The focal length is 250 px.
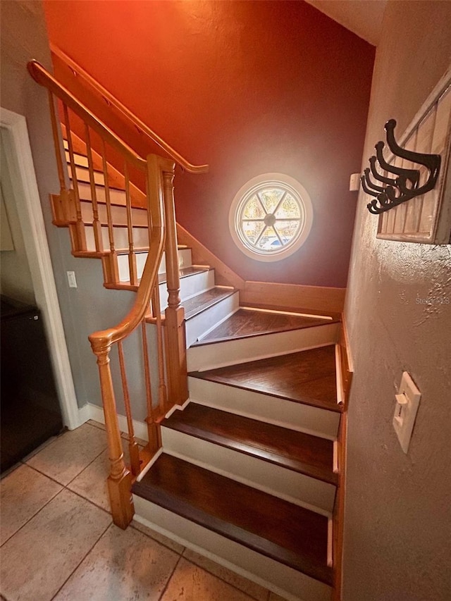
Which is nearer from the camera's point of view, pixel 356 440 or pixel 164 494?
pixel 356 440

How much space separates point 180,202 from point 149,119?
2.70 feet

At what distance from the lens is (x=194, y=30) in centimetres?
214

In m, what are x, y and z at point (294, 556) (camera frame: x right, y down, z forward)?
(0.29, 1.06, 1.04)

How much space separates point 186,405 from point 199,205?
6.22 ft

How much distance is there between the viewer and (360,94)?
73.3 inches

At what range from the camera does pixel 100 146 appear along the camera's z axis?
2650 mm

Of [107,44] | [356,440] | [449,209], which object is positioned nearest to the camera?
[449,209]

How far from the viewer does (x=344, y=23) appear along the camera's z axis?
1.74m

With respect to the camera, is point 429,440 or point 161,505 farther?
point 161,505

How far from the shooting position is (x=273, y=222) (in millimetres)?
2404

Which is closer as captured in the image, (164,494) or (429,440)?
(429,440)

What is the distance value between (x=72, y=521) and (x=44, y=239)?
64.8 inches

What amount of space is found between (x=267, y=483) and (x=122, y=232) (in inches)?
74.9

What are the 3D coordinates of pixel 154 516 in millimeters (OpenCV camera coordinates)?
(-363, 1105, 1285)

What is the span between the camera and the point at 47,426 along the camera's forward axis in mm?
1798

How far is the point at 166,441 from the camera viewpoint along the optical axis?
4.86 feet

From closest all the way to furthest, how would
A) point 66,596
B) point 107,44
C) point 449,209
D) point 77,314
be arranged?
1. point 449,209
2. point 66,596
3. point 77,314
4. point 107,44

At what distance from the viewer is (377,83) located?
4.81 feet

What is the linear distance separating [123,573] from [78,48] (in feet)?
13.4

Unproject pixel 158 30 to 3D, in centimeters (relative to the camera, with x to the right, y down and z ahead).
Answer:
(-60, -239, 222)

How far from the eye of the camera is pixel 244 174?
7.68ft

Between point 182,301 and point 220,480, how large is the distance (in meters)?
1.27
